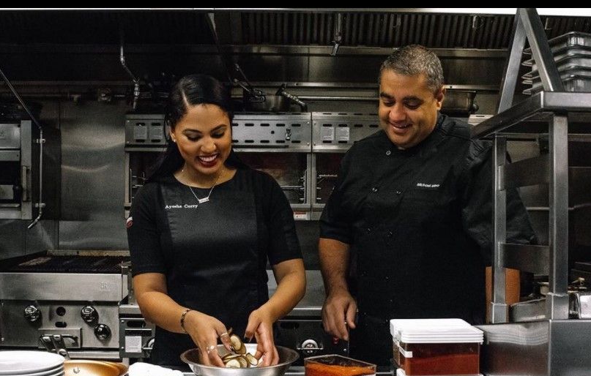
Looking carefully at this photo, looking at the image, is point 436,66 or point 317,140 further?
point 317,140

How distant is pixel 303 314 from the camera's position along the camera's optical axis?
3413mm

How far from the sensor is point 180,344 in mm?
2143

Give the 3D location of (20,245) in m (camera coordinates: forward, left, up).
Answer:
(4.41, 1.94, -0.41)

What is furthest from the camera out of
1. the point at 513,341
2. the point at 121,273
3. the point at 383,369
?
the point at 121,273

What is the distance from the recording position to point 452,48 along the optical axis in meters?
4.32

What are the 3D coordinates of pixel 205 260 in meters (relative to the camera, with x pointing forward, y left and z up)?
(2.20, 0.32, -0.25)

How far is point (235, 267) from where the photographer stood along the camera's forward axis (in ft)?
7.25

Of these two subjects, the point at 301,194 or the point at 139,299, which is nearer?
the point at 139,299

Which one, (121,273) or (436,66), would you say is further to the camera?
(121,273)

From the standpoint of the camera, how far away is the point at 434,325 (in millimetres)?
1425

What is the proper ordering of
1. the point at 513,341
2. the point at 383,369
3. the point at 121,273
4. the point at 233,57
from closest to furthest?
the point at 513,341, the point at 383,369, the point at 121,273, the point at 233,57

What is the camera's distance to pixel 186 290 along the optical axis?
86.3 inches

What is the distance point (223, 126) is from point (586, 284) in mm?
2314

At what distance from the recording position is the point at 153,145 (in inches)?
154

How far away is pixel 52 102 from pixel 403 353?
12.4 ft

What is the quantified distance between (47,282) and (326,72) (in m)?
2.28

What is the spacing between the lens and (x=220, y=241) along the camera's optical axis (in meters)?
2.21

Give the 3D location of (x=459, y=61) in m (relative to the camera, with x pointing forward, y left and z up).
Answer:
(4.38, -1.16, 0.89)

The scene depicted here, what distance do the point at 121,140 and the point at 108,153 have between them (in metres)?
0.13

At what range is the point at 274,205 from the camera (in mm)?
2276

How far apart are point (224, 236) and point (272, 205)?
213 millimetres

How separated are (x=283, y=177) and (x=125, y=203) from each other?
3.35 feet
